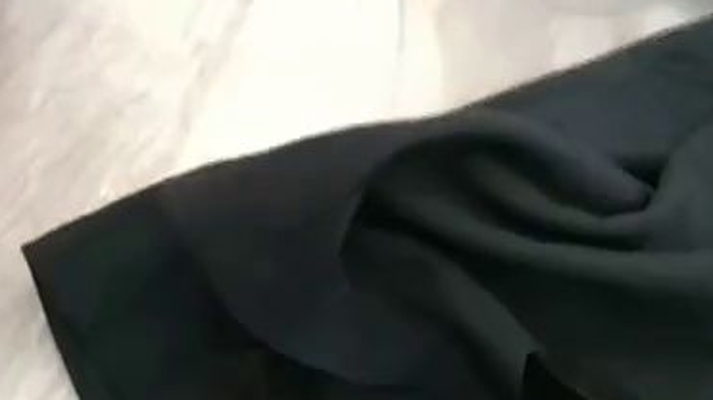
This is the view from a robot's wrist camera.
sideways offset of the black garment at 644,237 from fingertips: right by 0.091 m
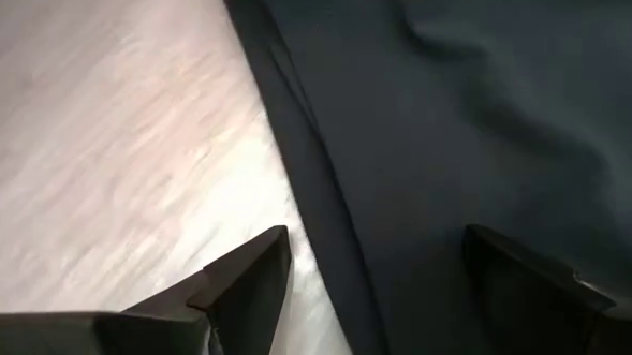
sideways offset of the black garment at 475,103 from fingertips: right by 0.036 m
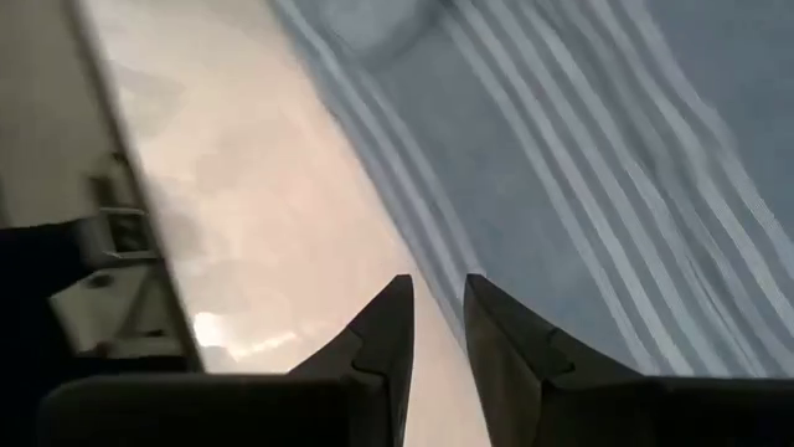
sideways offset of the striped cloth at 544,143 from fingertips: right by 0.083 m
